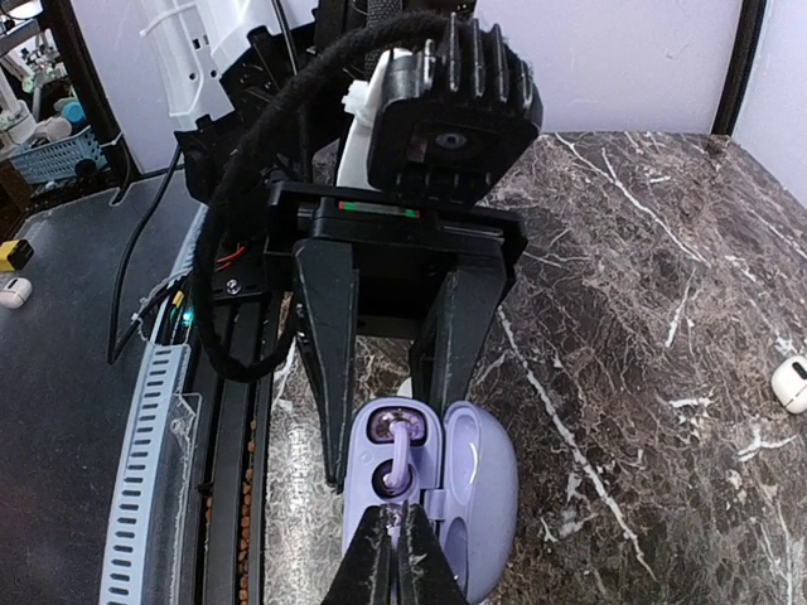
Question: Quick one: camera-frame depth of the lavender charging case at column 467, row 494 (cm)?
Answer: 10.4

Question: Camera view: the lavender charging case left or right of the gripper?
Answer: right

